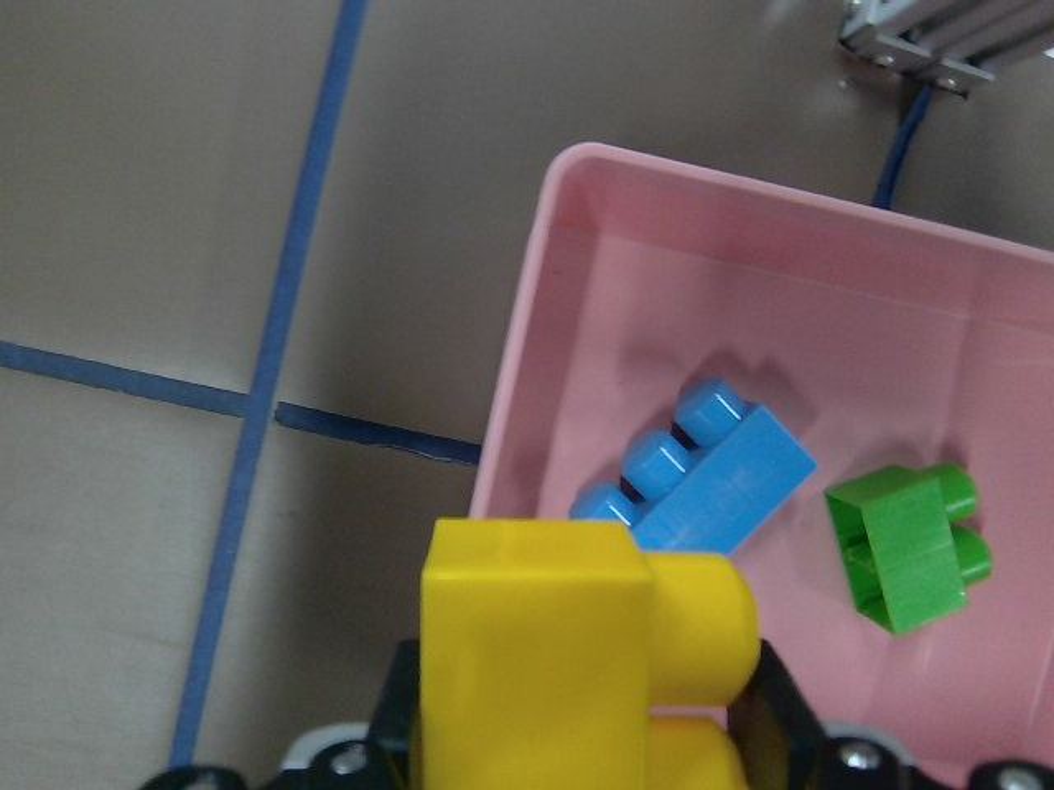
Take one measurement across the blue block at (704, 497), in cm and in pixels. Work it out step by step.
Physical size ≈ 5.9 cm
Edges: (643, 436), (745, 538)
Size in pixels = √((745 - 643)² + (538 - 436)²) = 144 px
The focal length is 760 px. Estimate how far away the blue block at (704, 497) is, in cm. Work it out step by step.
Depth = focal length × physical size / size in pixels = 760 × 5.9 / 144 = 31.1 cm
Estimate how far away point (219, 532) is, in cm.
32.8
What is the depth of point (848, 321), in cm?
35.2
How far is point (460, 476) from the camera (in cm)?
33.8
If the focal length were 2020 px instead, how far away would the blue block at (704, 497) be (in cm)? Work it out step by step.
Depth = focal length × physical size / size in pixels = 2020 × 5.9 / 144 = 82.8 cm
